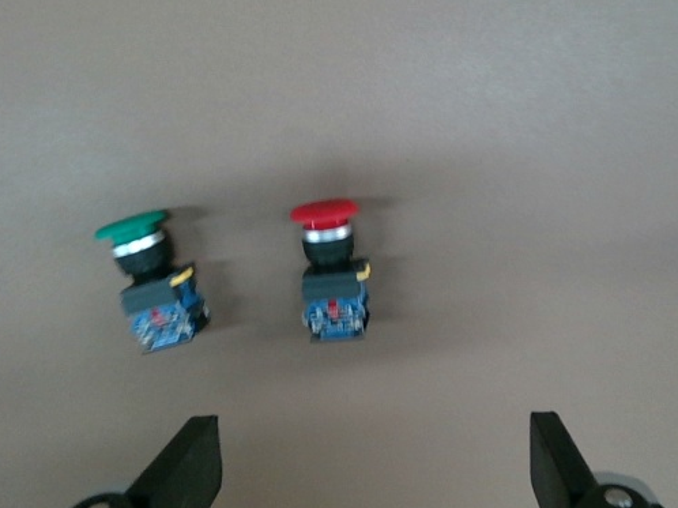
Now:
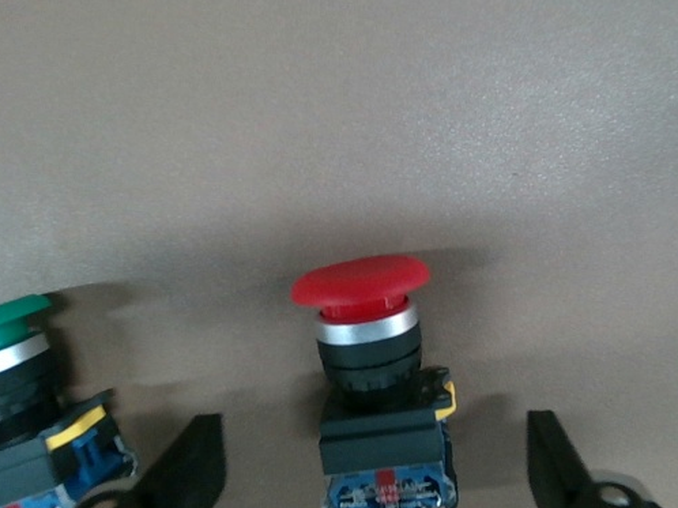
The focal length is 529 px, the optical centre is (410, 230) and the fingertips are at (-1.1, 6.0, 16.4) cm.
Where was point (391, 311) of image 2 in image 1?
[339, 227]
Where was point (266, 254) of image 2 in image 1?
[277, 194]
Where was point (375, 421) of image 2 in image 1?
[328, 277]
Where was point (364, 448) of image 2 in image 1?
[322, 290]
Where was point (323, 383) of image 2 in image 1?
[304, 262]
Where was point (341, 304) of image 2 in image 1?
[314, 222]
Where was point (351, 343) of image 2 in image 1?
[318, 242]
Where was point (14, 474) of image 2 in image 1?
[155, 295]
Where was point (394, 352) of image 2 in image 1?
[339, 246]
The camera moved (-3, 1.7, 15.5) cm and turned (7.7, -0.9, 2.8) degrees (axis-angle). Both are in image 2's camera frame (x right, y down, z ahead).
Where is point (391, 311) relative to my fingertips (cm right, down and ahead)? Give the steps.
In image 1: (339, 227)
Lens distortion: small
With the camera's turn undone = (339, 227) rotated by (-7.7, 0.9, -2.8) degrees = (349, 302)
Parallax in x = 349 - 391 = -42 px
Pixels from centre = 349 - 410 = -61 px
Depth = (focal length × move right - pixels from centre × move ahead) / parallax = (529 × (-3) - (-61) × 15.5) / (-42) = (-1587 - (-945.5)) / (-42) = -641.5 / (-42) = 15.3 cm
Right of the camera = (x - centre x) × depth / focal length = (391 - 410) × 15.3 / 529 = -0.5 cm
Down from the camera = (y - centre y) × depth / focal length = (311 - 230) × 15.3 / 529 = 2.3 cm
From the fingertips = (right, down, depth) - fingertips = (-0.5, 2.3, 15.3) - (-1.1, 6.0, 16.4) = (0.6, -3.7, -1.1) cm
Between the fingers? no
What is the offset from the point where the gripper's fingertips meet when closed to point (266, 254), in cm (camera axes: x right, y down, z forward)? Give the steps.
In image 1: (277, 194)
Lens distortion: small, but the point shifts too little to triangulate reliably
Depth by eye ≈ 16.7 cm
Right of the camera = (x - centre x) × depth / focal length = (266 - 410) × 16.7 / 529 = -4.5 cm
Down from the camera = (y - centre y) × depth / focal length = (254 - 230) × 16.7 / 529 = 0.8 cm
From the fingertips = (right, down, depth) - fingertips = (-4.5, 0.8, 16.7) - (-1.1, 6.0, 16.4) = (-3.4, -5.2, 0.3) cm
Between the fingers? no
